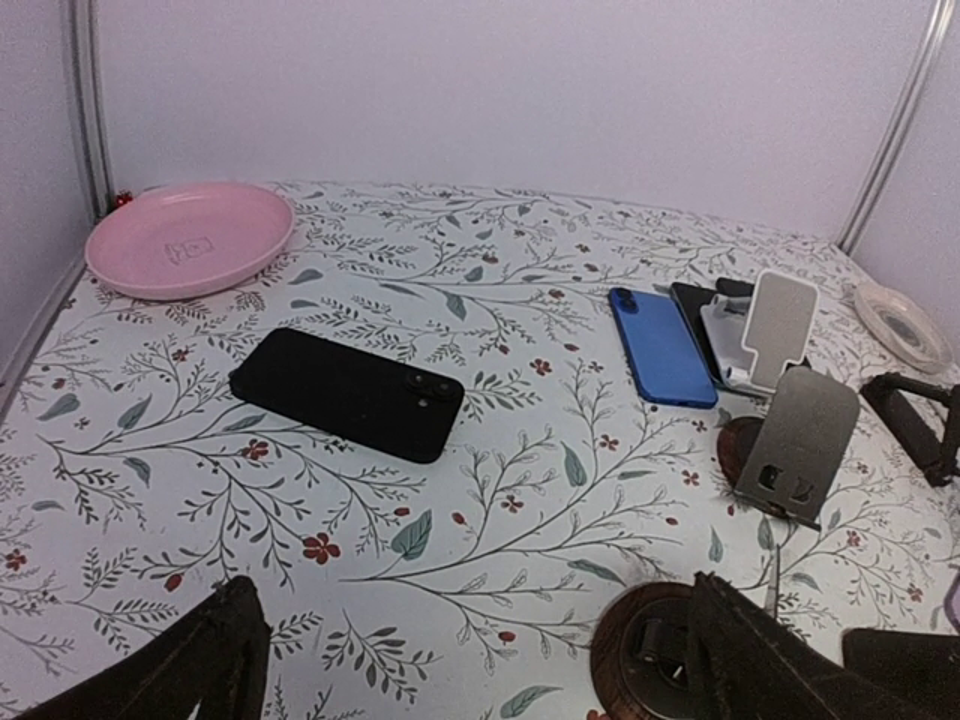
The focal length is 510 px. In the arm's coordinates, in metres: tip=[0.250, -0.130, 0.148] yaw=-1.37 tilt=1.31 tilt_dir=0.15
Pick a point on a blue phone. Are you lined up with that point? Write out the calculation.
Blue phone: at (668, 366)
Going straight down, the gripper lands at: (416, 716)
Error right in the picture ≈ 0.183 m
Error up in the picture ≈ 0.257 m
Picture right, in the arm's axes = (cos(yaw), sin(yaw)) = (cos(-1.37), sin(-1.37)) = (0.199, -0.980)
Picture up, in the arm's axes = (-sin(yaw), cos(yaw)) = (0.980, 0.199)
Move = error right * picture right + error up * picture up = 0.183 * (0.199, -0.980) + 0.257 * (0.980, 0.199) = (0.288, -0.128) m
New position = tip + move = (0.250, -0.130) + (0.288, -0.128) = (0.538, -0.258) m
Distance to move = sqrt(0.288^2 + (-0.128)^2) = 0.315 m
Lined up (within 0.02 m)? 0.315 >= 0.02, so no
